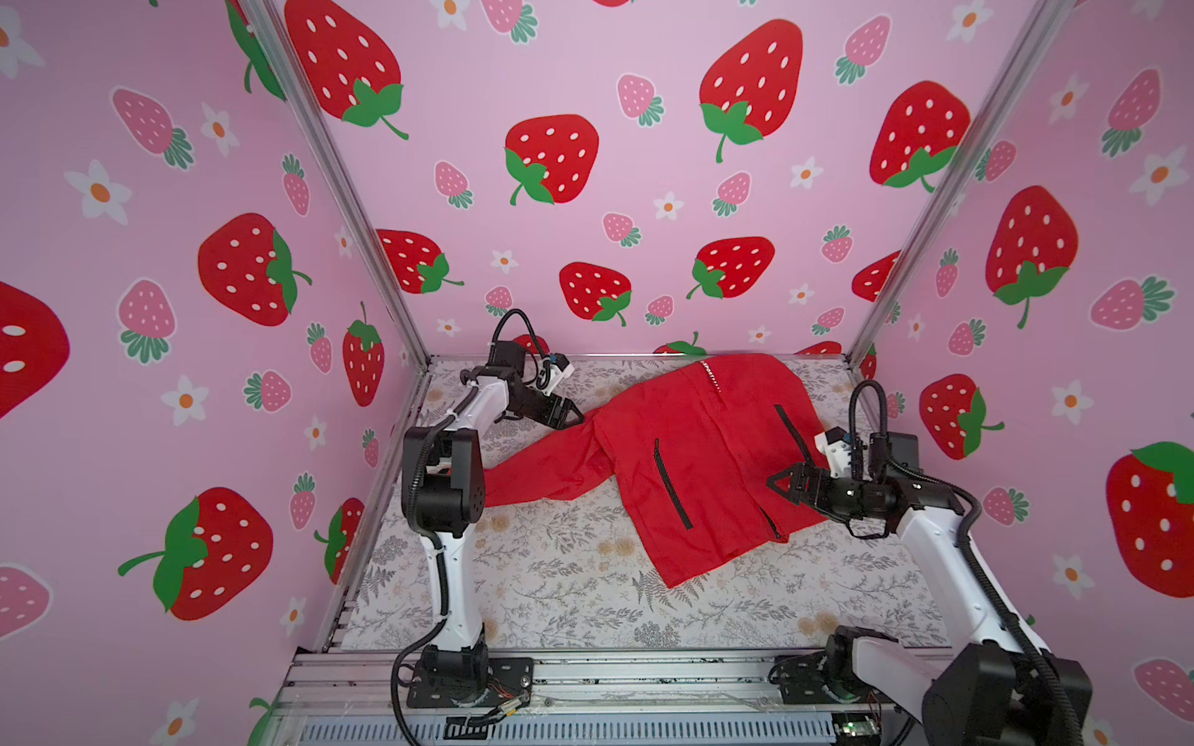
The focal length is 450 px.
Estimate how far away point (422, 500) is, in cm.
57.6
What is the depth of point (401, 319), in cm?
113.0
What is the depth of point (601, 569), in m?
0.872
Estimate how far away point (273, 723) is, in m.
0.726
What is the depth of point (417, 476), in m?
0.577
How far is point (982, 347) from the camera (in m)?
0.840
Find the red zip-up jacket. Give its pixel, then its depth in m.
(692, 452), 0.964 m
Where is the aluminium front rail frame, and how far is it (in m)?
(354, 699), 0.735 m
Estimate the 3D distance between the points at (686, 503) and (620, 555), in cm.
17.9
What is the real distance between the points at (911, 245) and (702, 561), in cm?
81.7
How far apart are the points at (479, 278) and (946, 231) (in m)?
1.029
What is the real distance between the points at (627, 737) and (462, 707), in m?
0.264
